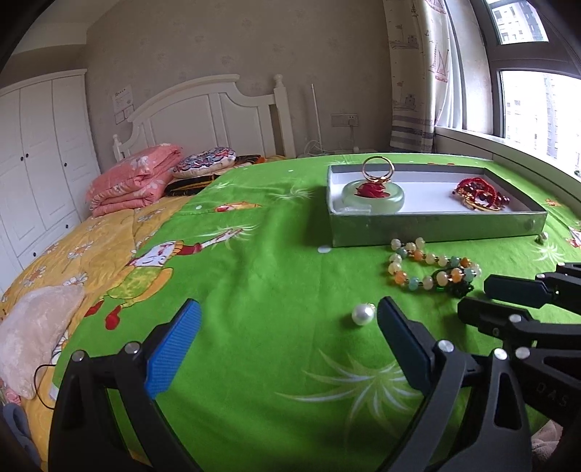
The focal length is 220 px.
[INFO] range to the spot at <190, 245>: 0.246 m.
[INFO] the spot at <275, 110> depth (from camera): 1.269 m.
[INFO] camera depth of the spot at <162, 104>: 1.246 m.
[INFO] camera-to-spot at <305, 386> distance: 0.100 m.
[INFO] the spot at <106, 250> range from camera: 0.679 m.
[INFO] excess range of the spot at <298, 66> relative to the spot at <374, 237>: 0.914 m.
